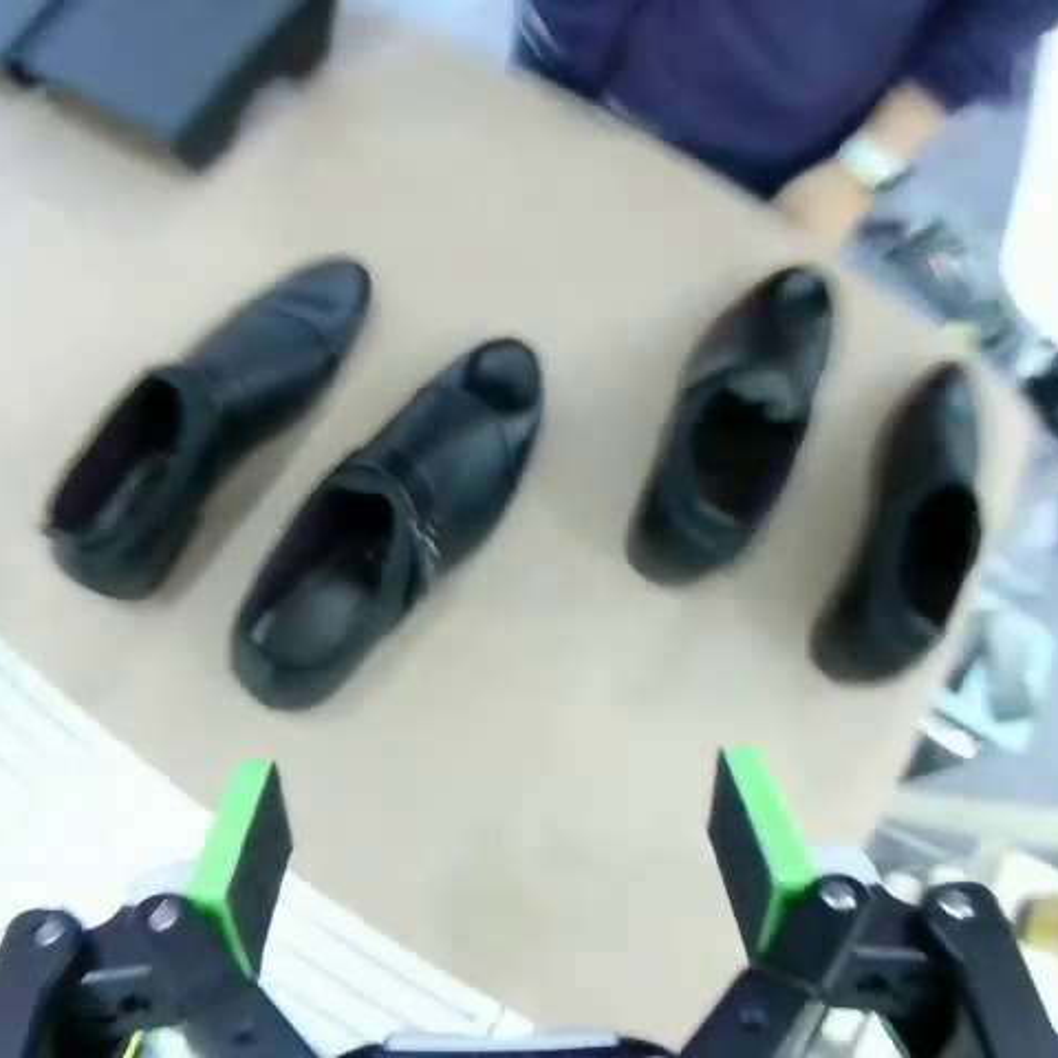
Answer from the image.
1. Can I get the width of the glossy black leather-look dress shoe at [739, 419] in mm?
77 millimeters
